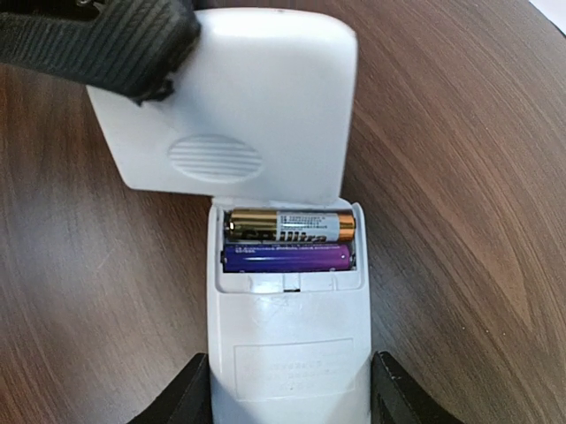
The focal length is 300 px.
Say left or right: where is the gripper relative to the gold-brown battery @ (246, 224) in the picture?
right
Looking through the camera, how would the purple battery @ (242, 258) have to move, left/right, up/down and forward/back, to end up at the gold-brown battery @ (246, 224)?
right by 1 mm, then up by 11 mm, then forward by 3 mm
